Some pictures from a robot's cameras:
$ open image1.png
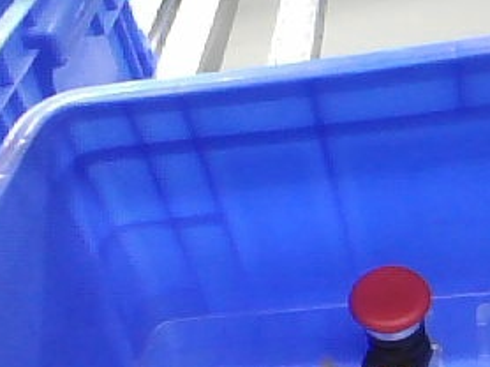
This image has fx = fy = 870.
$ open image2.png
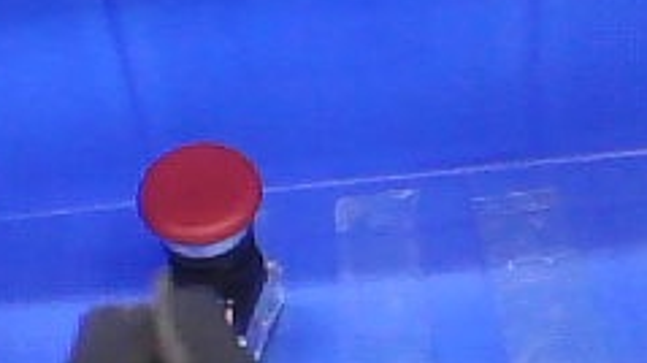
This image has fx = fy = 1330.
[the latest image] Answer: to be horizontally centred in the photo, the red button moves right.
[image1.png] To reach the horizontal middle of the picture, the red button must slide left.
